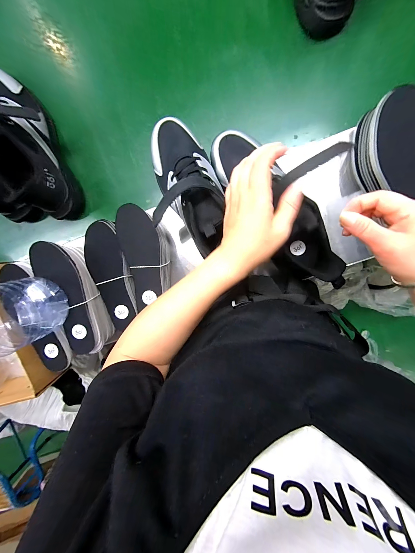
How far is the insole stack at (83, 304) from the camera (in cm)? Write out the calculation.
Edge pixels: (41, 240), (98, 352)
Real size ≈ 23.2 cm
Size in pixels = √((98 − 41)² + (352 − 240)²) = 126 px
Focal length ≈ 210 px
Distance = focal length × real size / size in pixels = 210 × 23.2 / 126 = 38.7 cm
